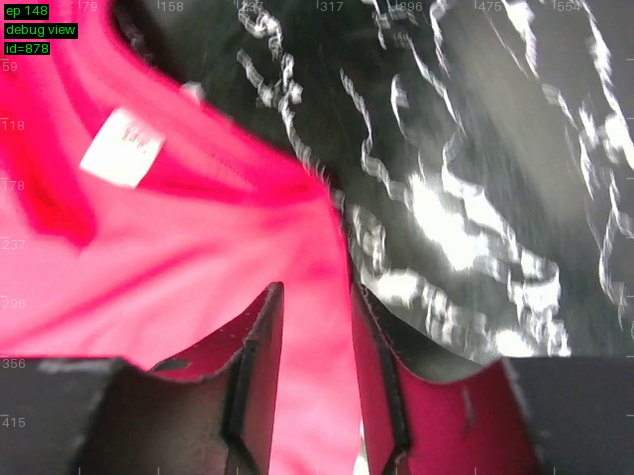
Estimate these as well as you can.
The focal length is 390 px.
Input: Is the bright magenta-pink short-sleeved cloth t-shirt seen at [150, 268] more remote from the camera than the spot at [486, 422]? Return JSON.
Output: {"answer": true}
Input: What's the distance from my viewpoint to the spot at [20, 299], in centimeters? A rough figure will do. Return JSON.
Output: {"answer_cm": 26}
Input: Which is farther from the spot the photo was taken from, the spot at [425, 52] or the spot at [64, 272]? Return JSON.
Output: {"answer": "spot at [64, 272]"}
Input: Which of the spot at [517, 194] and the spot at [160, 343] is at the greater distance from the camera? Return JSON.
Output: {"answer": "spot at [160, 343]"}
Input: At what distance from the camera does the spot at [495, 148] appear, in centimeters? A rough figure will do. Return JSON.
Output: {"answer_cm": 19}
